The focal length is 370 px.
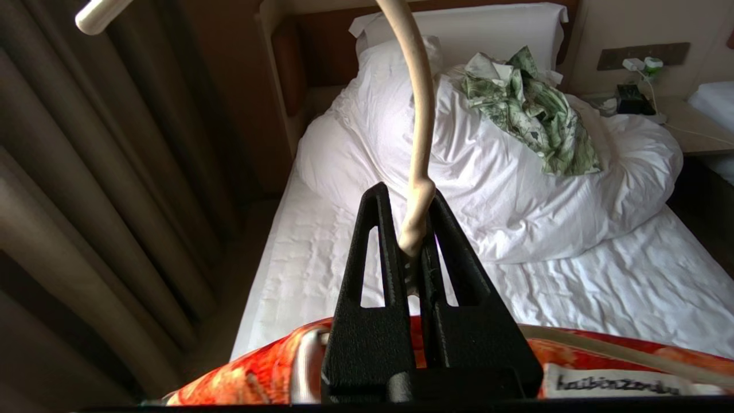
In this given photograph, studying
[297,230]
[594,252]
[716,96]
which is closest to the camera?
[594,252]

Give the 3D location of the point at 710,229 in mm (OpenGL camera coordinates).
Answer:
(1530, -76, -1617)

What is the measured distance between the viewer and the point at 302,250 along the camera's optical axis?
1087 mm

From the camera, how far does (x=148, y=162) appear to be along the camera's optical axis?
1599mm

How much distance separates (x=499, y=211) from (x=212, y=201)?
1.425m

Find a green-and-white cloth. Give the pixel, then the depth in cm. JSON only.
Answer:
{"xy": [527, 109], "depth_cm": 89.3}

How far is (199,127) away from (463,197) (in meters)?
1.418

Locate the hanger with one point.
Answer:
(421,144)

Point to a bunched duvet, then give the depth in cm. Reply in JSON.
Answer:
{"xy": [499, 172], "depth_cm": 90.2}

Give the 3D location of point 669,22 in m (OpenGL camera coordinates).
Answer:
(1.275, 0.795, -1.527)

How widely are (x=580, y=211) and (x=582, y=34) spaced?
1114 mm

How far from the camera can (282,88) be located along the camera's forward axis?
55.85 inches

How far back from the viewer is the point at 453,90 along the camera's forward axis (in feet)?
3.079

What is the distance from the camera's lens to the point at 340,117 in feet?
4.041

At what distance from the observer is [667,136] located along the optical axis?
110.5 cm

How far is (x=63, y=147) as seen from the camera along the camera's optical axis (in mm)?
1296

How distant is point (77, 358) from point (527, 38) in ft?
6.606

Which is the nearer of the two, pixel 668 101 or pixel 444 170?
pixel 444 170

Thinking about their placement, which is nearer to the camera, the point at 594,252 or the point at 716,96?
the point at 594,252

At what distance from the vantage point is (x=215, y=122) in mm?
1884
